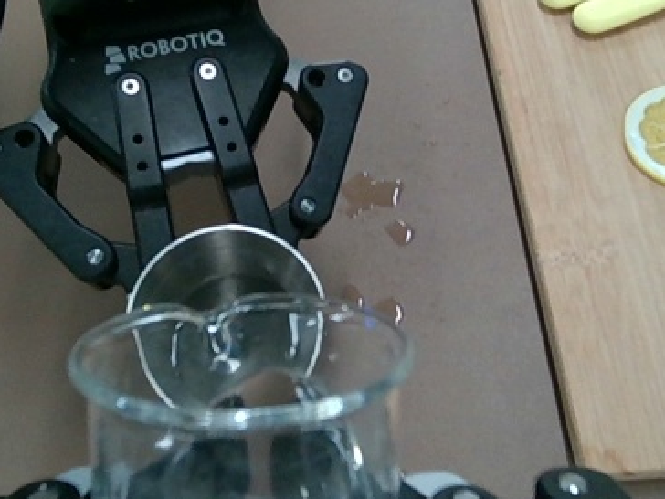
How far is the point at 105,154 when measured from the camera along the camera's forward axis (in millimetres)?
210

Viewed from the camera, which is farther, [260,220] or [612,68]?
[612,68]

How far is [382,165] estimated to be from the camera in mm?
380

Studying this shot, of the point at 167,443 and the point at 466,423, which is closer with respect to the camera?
the point at 167,443

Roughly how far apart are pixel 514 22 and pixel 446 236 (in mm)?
130

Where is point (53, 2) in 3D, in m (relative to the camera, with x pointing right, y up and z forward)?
(-0.084, 0.074, 0.205)

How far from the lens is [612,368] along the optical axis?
29.7cm

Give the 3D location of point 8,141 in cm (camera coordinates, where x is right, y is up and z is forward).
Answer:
(-9.6, 3.2, 20.6)

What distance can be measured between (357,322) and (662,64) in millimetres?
272

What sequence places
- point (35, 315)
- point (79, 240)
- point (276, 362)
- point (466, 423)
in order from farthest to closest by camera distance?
point (35, 315)
point (466, 423)
point (79, 240)
point (276, 362)

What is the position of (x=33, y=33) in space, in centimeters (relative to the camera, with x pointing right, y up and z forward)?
(-20.8, 15.0, 47.5)

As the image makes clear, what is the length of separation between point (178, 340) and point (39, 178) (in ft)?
0.29

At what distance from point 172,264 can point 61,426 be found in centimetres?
20.1

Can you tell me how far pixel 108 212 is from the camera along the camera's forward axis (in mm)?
397

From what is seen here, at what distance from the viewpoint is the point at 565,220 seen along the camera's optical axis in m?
0.33

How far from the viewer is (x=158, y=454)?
110 millimetres

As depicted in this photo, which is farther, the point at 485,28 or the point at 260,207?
the point at 485,28

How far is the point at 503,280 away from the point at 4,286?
0.27 metres

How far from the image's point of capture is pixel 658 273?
12.24 inches

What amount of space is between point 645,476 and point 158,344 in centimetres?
22.1

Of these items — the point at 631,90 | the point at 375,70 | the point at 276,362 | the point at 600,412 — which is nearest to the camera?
the point at 276,362

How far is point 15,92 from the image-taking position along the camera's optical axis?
0.45 metres

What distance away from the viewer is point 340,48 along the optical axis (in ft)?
1.38
